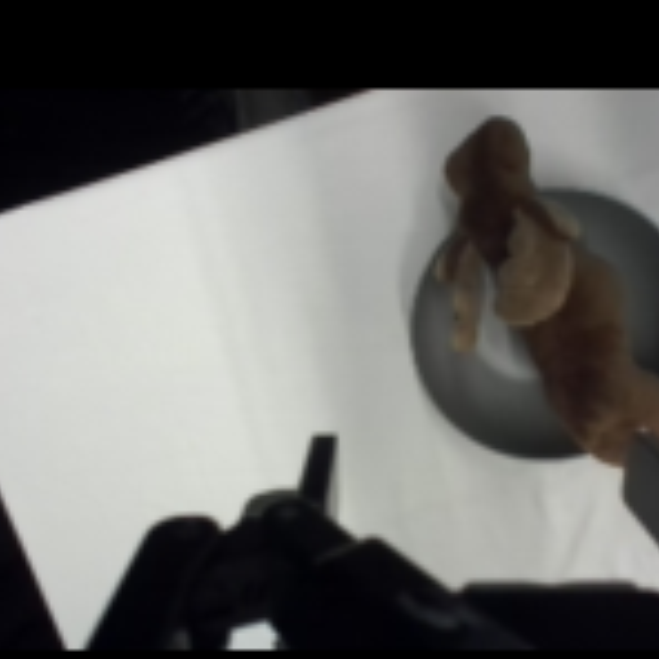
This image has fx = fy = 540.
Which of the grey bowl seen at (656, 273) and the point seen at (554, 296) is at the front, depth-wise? The point seen at (554, 296) is the nearer one.
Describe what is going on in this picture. A brown and tan plush toy lies across a round grey dish on a white surface. Black gripper parts show along the bottom of the view, and a dark grey piece is next to the toy at the right edge. The area beyond the white surface is dark.
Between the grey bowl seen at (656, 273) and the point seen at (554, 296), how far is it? It's about 0.114 m.
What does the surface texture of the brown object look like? Soft and plush, like a stuffed toy
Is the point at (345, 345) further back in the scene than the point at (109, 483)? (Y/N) N
